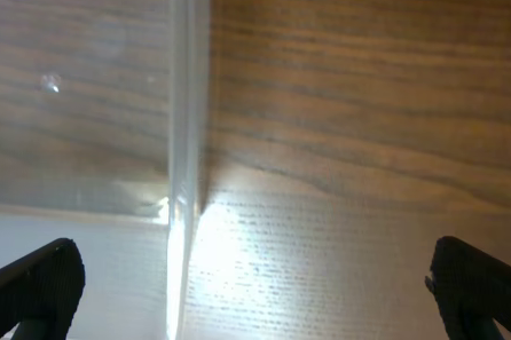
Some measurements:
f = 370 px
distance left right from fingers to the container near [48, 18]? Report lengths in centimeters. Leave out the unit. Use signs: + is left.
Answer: +11.0
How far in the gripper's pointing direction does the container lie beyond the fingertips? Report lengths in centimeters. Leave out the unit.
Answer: 13.5
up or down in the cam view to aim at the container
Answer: up
